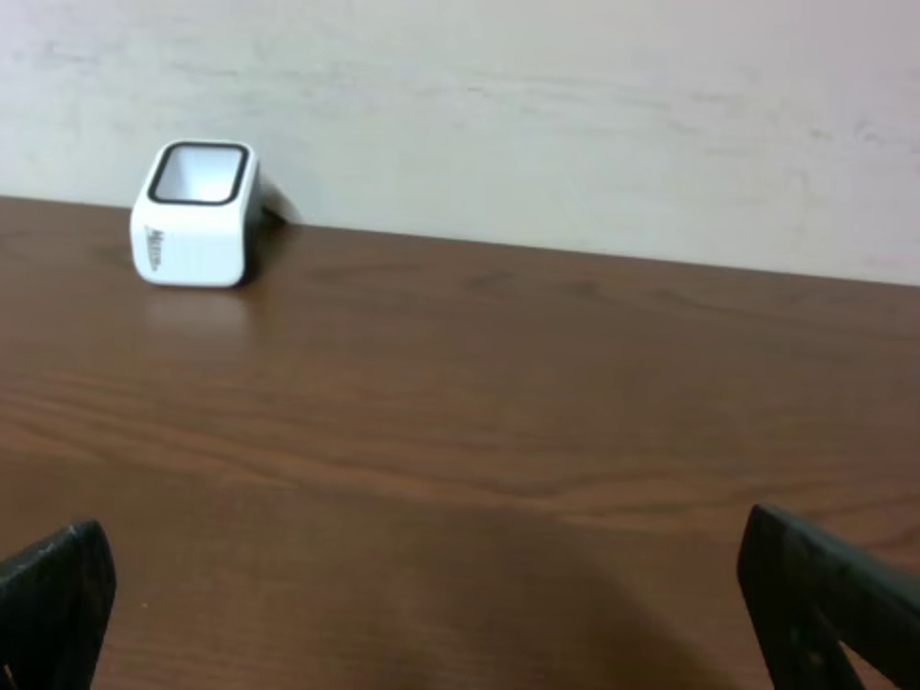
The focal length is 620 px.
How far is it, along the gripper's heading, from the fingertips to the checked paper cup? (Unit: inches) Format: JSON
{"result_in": null}
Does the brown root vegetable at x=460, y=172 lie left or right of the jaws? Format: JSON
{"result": null}
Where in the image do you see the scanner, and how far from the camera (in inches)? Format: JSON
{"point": [202, 217], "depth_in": 18.8}
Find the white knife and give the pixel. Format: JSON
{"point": null}
